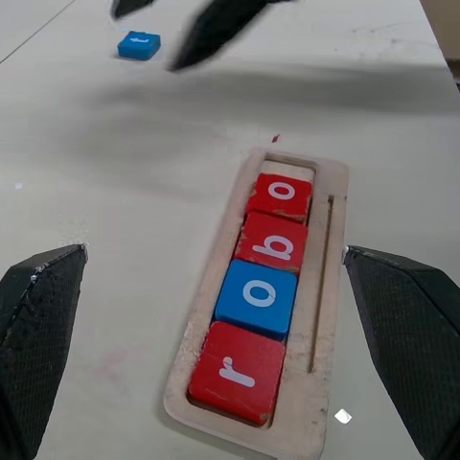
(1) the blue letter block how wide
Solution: 0.037 m
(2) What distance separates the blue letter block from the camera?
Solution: 0.333 m
